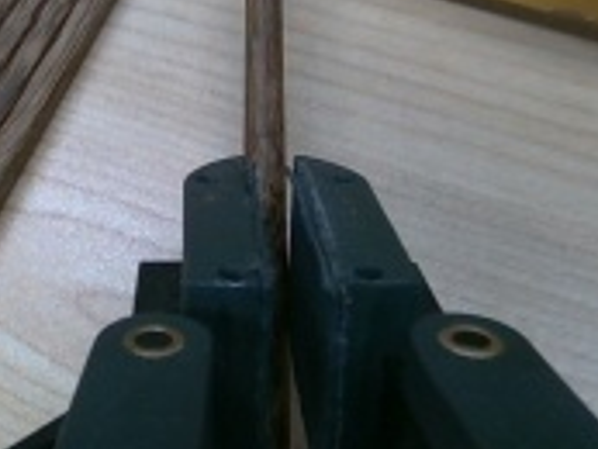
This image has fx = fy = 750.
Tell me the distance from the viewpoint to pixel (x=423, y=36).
Pixel (x=423, y=36) sits about 5.5 in away.
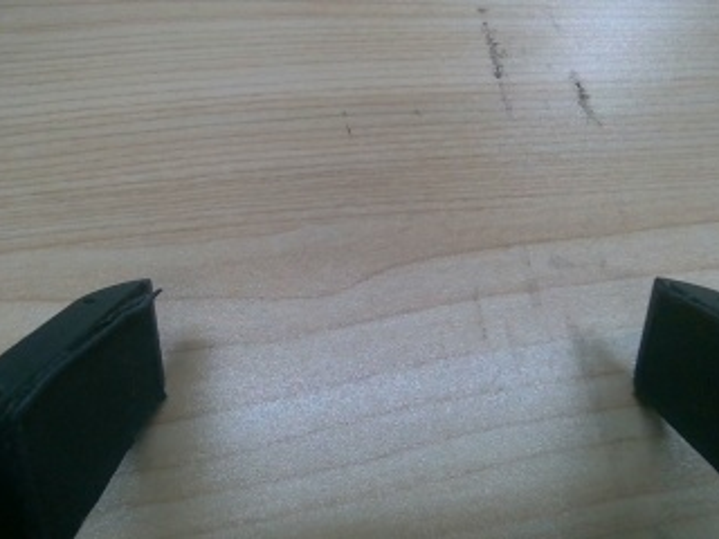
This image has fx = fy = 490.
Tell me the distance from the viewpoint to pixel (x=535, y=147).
Pixel (x=535, y=147) sits about 4.9 in away.
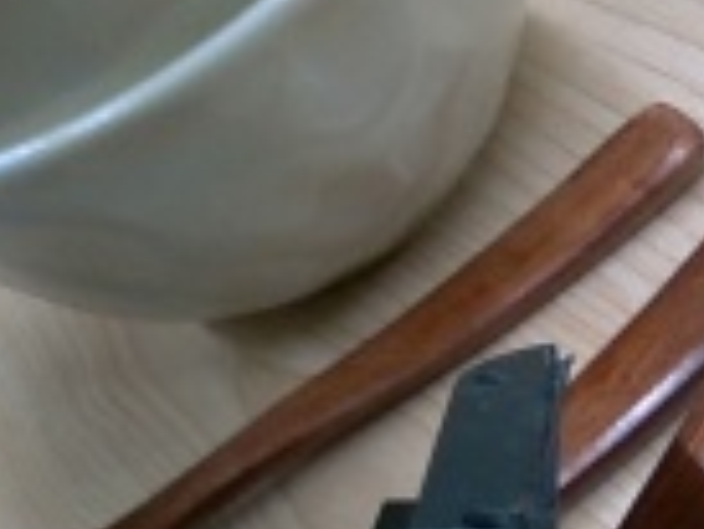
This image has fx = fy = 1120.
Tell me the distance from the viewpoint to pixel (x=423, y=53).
Pixel (x=423, y=53) sits about 6.1 in away.
